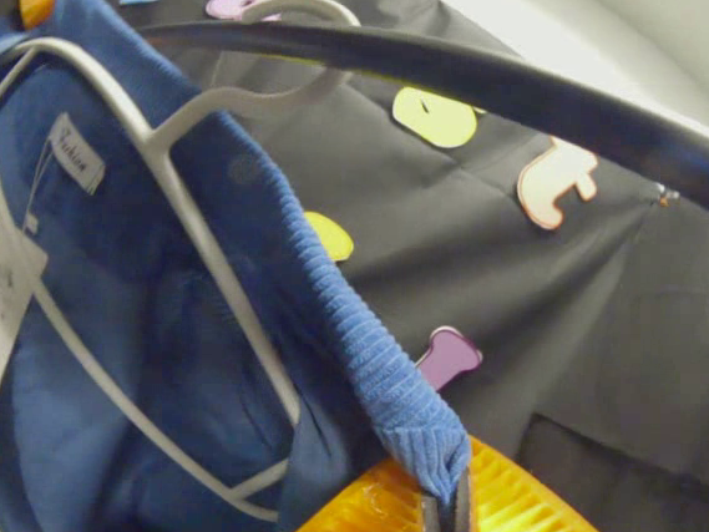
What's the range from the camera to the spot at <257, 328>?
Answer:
The depth is 154 millimeters.
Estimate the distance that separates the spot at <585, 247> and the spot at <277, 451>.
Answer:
880 millimeters
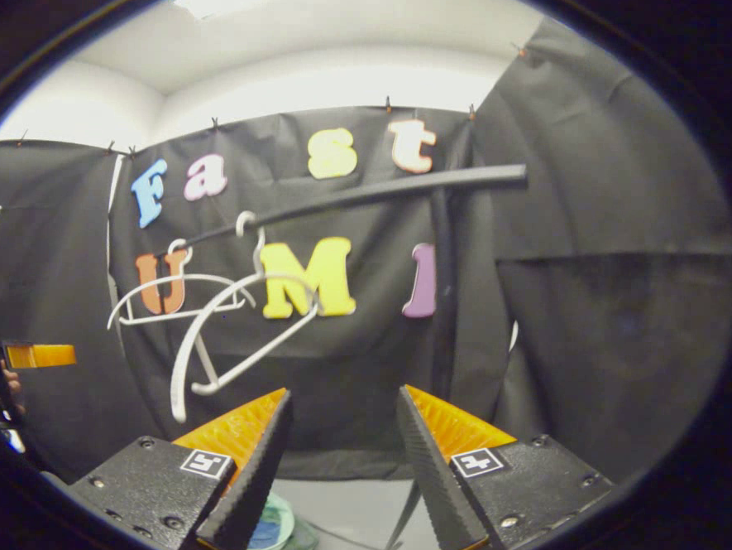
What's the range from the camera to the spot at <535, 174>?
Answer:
The depth is 603 millimeters.
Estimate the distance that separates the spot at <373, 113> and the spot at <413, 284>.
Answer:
682 millimeters
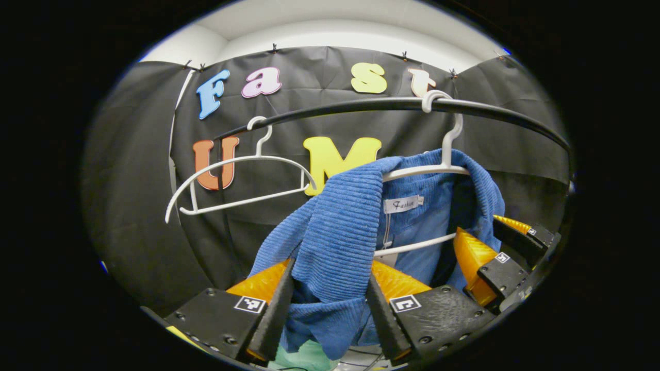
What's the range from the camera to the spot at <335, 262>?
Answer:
The depth is 94 millimeters.
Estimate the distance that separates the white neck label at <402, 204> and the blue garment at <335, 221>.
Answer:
97 millimeters
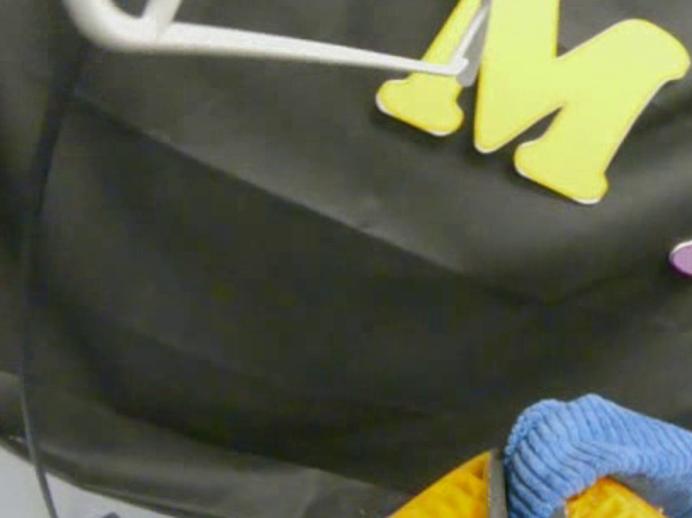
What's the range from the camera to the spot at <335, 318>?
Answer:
The depth is 775 millimeters.
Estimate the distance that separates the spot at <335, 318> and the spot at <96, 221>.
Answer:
380 millimeters
